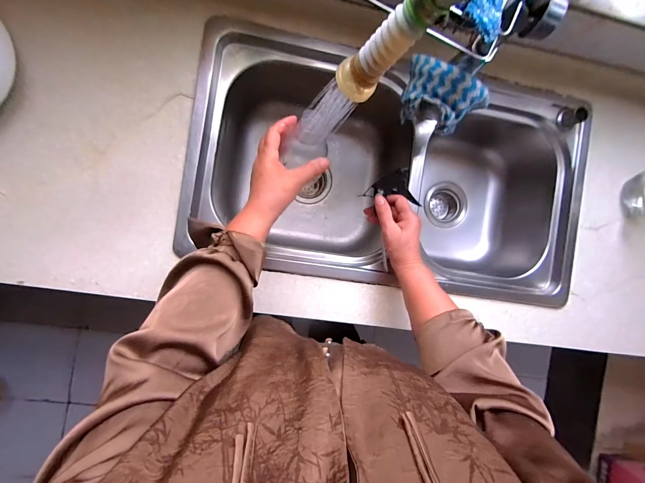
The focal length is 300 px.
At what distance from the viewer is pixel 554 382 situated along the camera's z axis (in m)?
1.719

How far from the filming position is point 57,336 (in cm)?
150.4

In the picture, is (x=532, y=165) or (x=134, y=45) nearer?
(x=134, y=45)

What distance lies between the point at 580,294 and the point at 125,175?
2.811ft

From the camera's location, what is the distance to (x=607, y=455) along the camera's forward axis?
145.7 cm

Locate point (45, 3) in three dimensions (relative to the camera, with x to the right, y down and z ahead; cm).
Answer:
(-42.0, -36.3, 46.0)

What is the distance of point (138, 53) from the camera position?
1.597ft

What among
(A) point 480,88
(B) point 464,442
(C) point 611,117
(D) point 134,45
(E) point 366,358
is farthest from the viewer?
(C) point 611,117

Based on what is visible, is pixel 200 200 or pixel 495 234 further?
pixel 495 234

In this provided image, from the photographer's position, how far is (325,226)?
2.350ft

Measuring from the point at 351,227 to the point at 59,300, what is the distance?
160.7 cm

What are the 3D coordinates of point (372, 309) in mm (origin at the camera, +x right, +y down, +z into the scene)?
(90, 121, 541)

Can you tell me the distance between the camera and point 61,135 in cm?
47.0

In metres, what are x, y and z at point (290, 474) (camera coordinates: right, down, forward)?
(-0.020, 0.147, 0.191)

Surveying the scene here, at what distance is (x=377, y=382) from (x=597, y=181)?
644mm

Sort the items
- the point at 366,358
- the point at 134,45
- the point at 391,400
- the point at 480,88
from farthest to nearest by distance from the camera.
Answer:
the point at 134,45 > the point at 480,88 > the point at 366,358 > the point at 391,400

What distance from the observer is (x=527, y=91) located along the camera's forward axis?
0.596 meters

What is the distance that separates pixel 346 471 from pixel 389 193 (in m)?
0.394

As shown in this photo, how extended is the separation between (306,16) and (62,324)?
70.87 inches

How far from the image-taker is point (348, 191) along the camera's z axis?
71.4 cm

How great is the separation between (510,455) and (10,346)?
74.20 inches

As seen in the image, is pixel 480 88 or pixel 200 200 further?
pixel 200 200

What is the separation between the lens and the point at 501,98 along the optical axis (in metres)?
0.613
